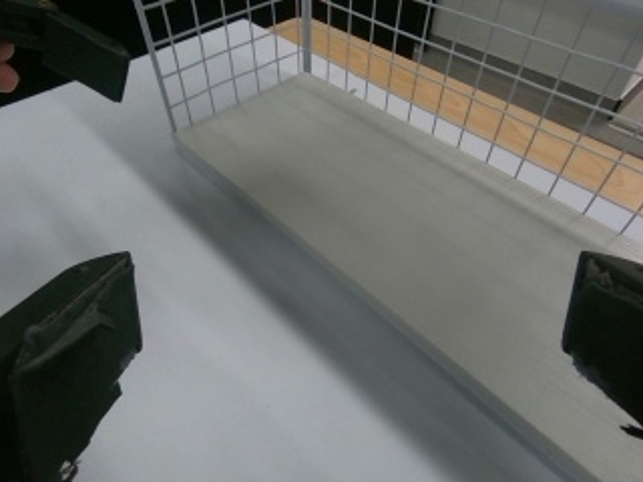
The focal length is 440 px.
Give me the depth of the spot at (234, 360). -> The camera sees the spot at (234, 360) at a depth of 24.6 centimeters.
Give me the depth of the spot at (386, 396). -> The camera sees the spot at (386, 396) at a depth of 23.3 centimeters.
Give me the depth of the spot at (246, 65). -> The camera sees the spot at (246, 65) at a depth of 45.8 centimeters.
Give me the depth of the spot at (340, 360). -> The camera sees the spot at (340, 360) at a depth of 24.7 centimeters.
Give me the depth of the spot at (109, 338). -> The camera sees the spot at (109, 338) at a depth of 7.1 centimeters.
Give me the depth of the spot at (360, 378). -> The camera sees the spot at (360, 378) at a depth of 24.0 centimeters.
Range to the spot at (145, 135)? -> The spot at (145, 135) sits 38.7 centimeters from the camera.
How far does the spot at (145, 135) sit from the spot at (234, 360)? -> The Euclidean distance from the spot at (234, 360) to the spot at (145, 135) measures 24.0 centimeters.
